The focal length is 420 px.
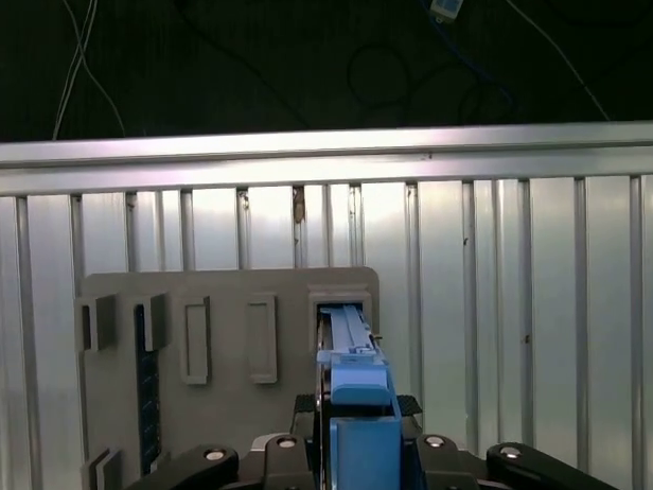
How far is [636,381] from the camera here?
0.296m

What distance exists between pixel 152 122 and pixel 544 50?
1053 millimetres

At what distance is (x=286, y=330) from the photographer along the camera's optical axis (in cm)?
28.8

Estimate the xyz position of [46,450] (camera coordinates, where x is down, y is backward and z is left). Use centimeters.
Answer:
(14.9, -30.0, 20.4)

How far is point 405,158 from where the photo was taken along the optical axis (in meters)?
0.297

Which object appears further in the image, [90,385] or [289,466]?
[90,385]

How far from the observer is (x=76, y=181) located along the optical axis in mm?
298

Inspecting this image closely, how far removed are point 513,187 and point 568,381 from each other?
5.67 inches

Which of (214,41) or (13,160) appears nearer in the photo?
(13,160)

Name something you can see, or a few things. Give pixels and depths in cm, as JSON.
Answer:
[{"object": "holder", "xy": [244, 429], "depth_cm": 28.9}, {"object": "disk", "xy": [355, 402], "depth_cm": 12.4}]

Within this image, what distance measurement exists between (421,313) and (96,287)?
22.8 centimetres

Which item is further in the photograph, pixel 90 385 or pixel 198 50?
pixel 198 50

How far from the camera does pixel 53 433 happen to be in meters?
0.300

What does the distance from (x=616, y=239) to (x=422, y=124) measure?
0.882 metres

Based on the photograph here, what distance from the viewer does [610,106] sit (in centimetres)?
110.5

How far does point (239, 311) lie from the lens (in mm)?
289

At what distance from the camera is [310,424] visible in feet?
0.421

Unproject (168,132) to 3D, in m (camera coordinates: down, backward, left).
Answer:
(-0.301, -1.124, 0.423)
